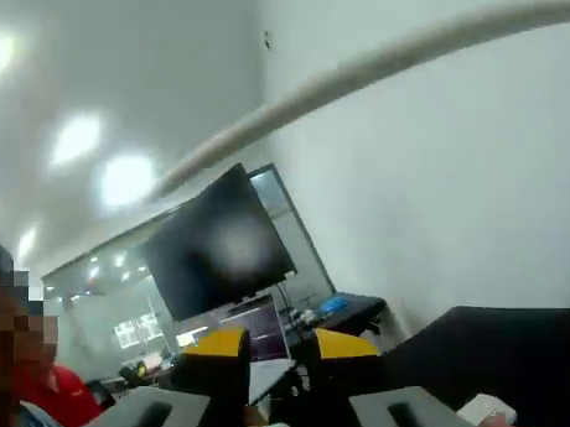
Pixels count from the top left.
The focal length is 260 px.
The photo places the surface at (381,38) at a depth of 0.57 meters.
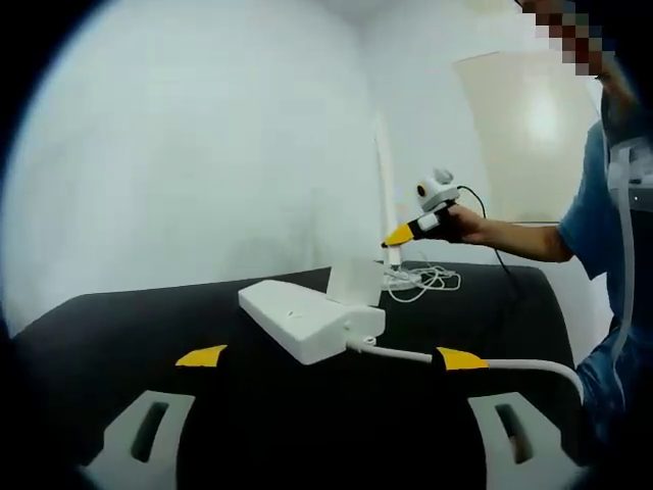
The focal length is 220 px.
The photo places the surface at (263,304) at a depth of 0.24 meters.
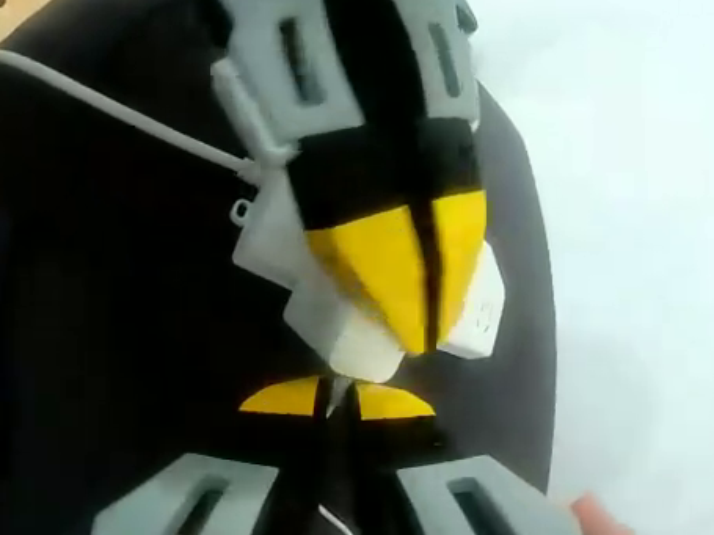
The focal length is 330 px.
The photo places the surface at (429,474) at a depth of 0.06 meters.
